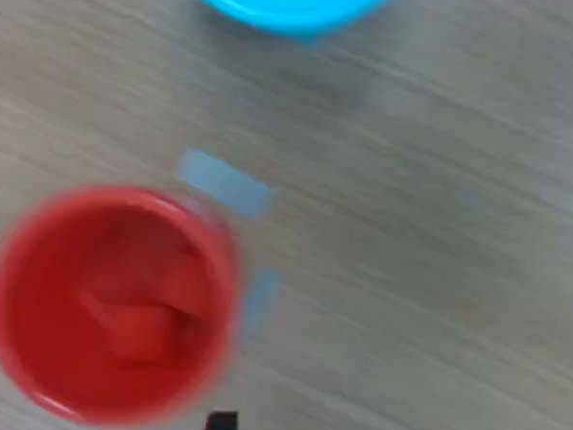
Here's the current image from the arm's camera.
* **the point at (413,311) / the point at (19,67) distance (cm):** 22.2
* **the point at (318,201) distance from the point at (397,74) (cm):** 6.9
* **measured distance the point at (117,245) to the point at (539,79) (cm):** 21.2
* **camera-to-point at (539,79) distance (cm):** 27.0
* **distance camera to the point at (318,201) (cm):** 28.4
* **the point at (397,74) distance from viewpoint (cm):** 27.3
